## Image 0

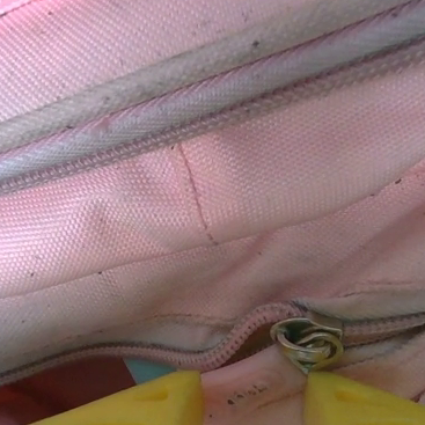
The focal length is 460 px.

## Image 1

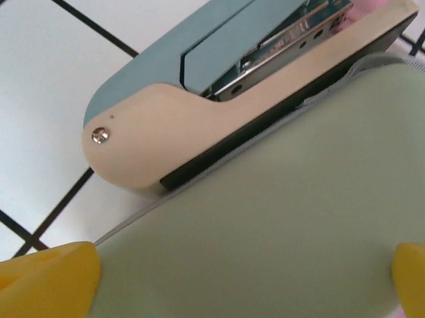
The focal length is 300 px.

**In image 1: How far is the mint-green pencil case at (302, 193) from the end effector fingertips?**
28 millimetres

